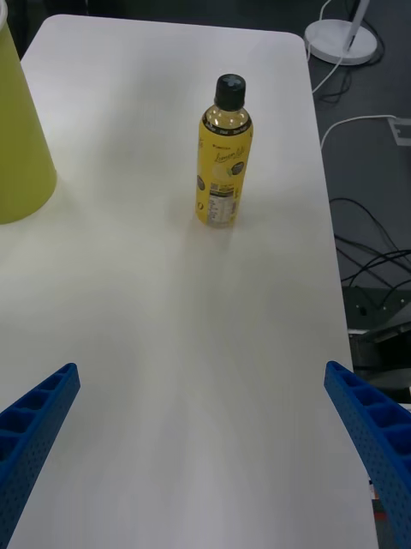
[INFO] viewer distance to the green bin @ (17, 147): 41 cm
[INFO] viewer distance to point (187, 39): 73 cm
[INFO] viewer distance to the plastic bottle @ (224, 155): 36 cm
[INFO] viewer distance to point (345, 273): 139 cm
